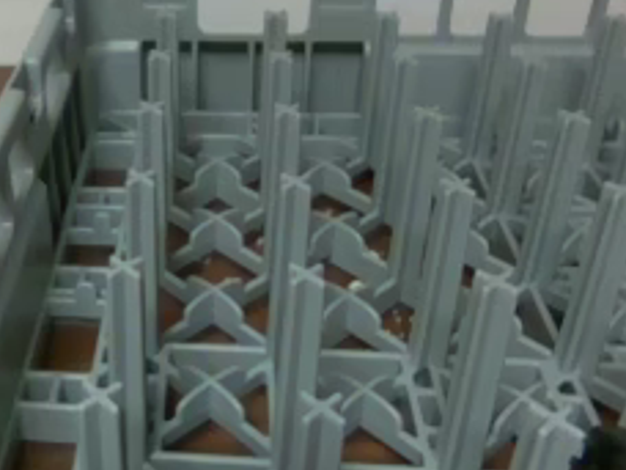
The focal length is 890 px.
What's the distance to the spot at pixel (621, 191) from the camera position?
approximately 31.8cm
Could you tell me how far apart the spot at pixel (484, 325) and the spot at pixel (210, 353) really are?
approximately 11.6cm
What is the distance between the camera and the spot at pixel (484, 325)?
approximately 27.3cm
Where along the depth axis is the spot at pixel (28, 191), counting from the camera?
approximately 33.7cm
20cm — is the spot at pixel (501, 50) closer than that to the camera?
no
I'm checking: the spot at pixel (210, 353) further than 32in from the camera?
no
